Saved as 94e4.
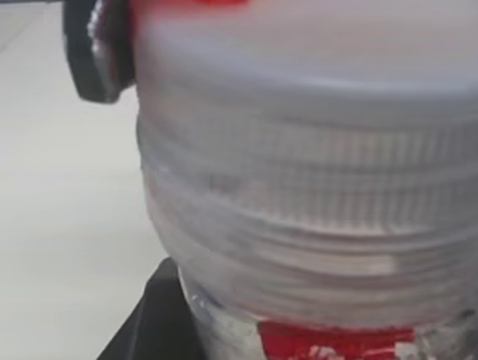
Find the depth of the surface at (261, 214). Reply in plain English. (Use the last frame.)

The depth of the surface at (261, 214) is 0.050 meters.

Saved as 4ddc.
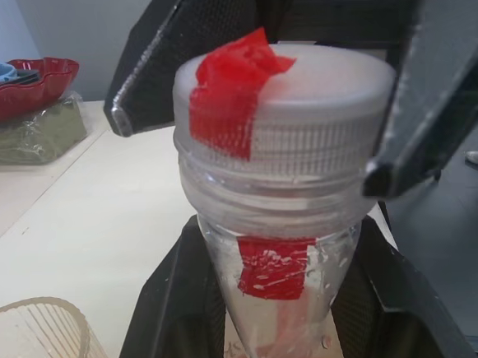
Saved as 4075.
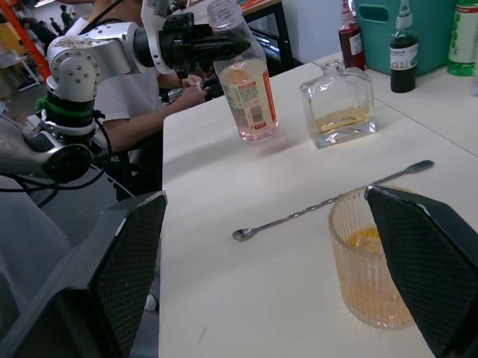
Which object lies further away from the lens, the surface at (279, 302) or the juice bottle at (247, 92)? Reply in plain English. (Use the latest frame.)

Of the surface at (279, 302) and the juice bottle at (247, 92), the one with the larger depth is the juice bottle at (247, 92).

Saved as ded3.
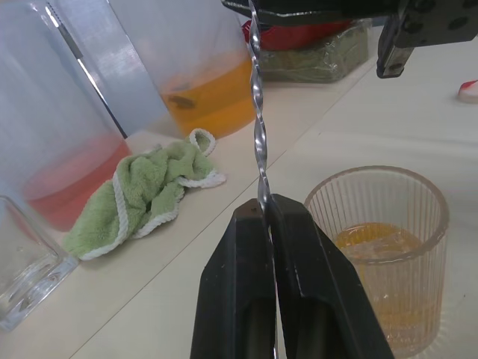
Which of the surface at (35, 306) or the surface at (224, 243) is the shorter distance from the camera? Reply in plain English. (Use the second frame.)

Of the surface at (35, 306) and the surface at (224, 243), nearest the camera position is the surface at (224, 243).

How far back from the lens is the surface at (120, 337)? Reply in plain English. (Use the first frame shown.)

Looking through the camera, the surface at (120, 337) is about 0.066 meters away.

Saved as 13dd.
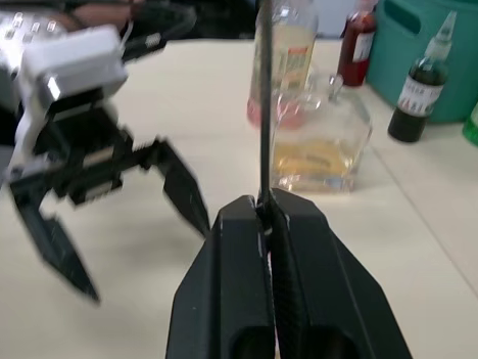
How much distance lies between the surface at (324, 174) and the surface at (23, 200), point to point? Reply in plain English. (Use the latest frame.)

The vector from the surface at (324, 174) to the surface at (23, 200) has a length of 0.259 meters.

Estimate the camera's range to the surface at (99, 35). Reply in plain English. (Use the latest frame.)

The depth of the surface at (99, 35) is 0.184 meters.

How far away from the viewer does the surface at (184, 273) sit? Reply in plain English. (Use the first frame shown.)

The surface at (184, 273) sits 0.058 meters from the camera.

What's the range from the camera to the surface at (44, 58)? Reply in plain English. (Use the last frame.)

The depth of the surface at (44, 58) is 0.171 meters.

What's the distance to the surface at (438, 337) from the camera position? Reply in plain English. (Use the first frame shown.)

In camera coordinates, the surface at (438, 337) has a depth of 0.055 meters.

